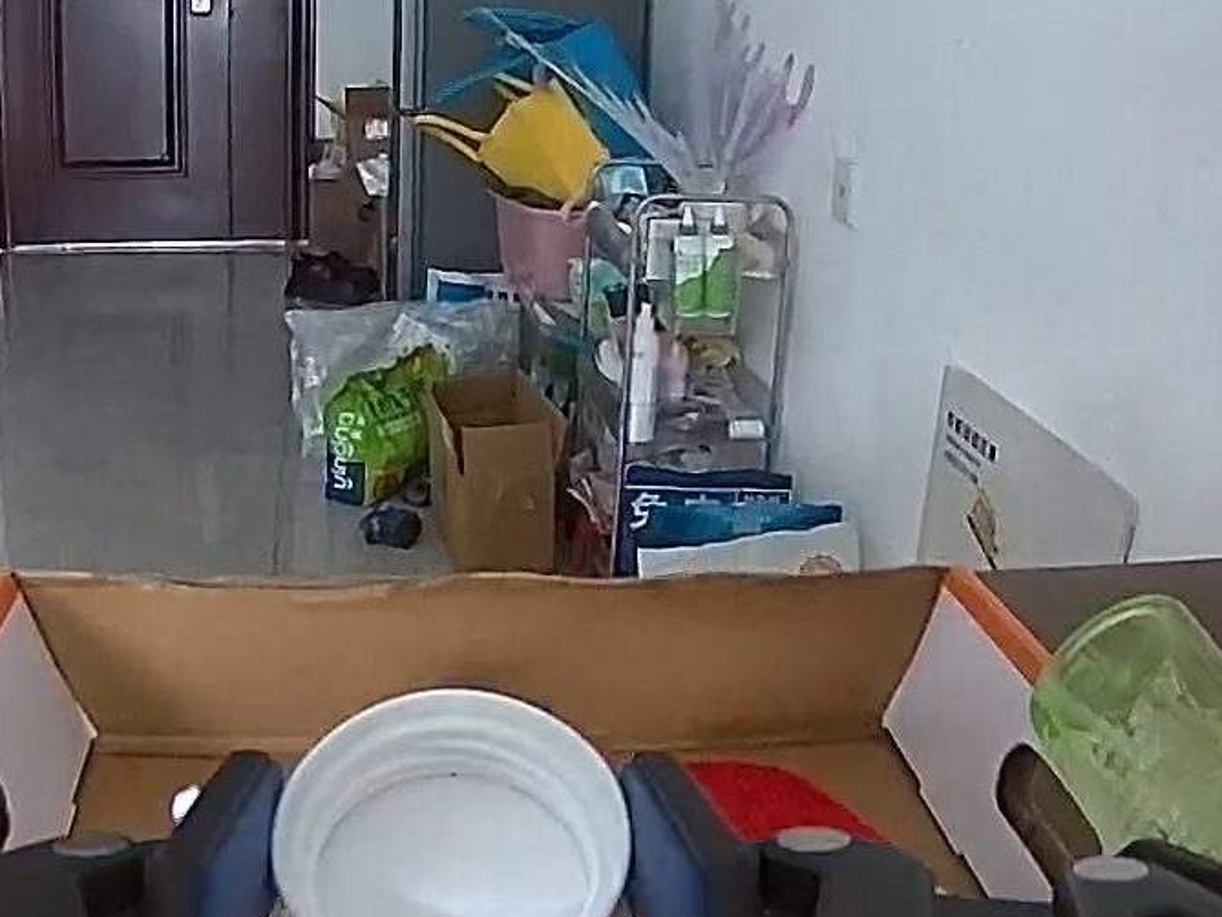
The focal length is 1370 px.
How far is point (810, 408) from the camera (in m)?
1.985
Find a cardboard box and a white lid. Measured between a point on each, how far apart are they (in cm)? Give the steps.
Cardboard box: at (499, 432), depth ≈ 226.9 cm
White lid: at (448, 835), depth ≈ 14.2 cm
Gap in the image plane ≈ 10.4 cm
Depth gap = 226.9 - 14.2 = 212.7 cm
Distance = √(gap in the image plane² + depth gap²) = √(10.4² + 212.7²) = 213.0 cm
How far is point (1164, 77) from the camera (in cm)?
106.9
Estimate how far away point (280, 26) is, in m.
4.502
